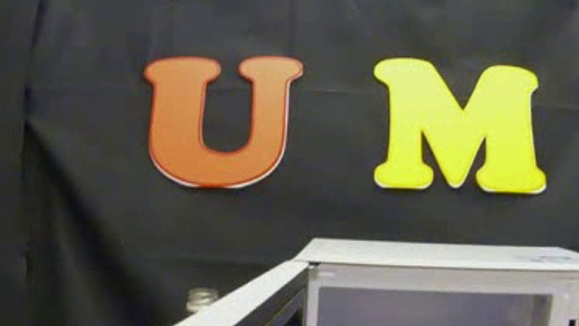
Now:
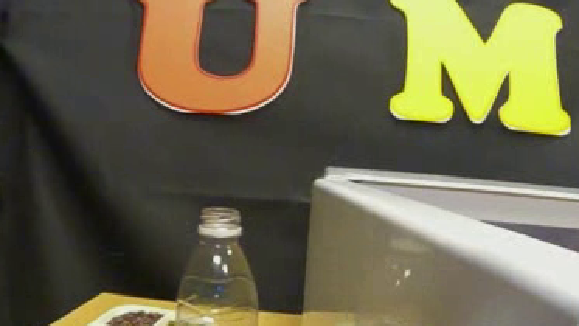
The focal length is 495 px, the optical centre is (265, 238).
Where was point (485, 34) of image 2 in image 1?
[463, 101]
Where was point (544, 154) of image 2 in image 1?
[521, 211]
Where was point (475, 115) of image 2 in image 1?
[454, 180]
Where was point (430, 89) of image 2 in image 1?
[411, 157]
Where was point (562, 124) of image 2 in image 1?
[538, 183]
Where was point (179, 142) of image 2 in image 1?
[187, 213]
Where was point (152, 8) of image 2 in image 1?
[160, 88]
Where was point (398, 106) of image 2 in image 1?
[382, 175]
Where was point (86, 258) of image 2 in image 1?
[105, 316]
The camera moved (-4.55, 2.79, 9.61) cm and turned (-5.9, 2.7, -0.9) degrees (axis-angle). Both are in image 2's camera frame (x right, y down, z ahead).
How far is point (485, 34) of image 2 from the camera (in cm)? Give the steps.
Match in image 1: (463, 101)
Lens distortion: too large to triangulate
Depth by eye ≈ 76.9 cm
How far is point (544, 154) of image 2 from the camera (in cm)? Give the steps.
Match in image 1: (521, 211)
Lens distortion: too large to triangulate
Depth by eye ≈ 78.2 cm
